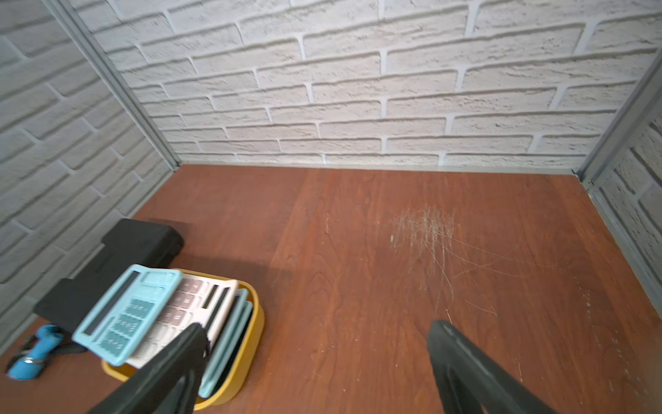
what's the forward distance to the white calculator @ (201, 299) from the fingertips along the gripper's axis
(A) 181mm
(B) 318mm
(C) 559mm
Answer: A
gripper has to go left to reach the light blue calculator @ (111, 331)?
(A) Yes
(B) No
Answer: A
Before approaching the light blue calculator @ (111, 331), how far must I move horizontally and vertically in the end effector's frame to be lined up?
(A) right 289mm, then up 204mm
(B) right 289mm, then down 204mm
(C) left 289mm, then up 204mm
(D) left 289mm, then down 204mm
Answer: D
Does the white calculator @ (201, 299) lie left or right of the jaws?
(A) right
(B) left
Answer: B
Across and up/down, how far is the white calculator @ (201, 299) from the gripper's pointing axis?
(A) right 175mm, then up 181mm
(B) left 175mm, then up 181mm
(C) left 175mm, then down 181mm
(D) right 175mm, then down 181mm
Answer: C
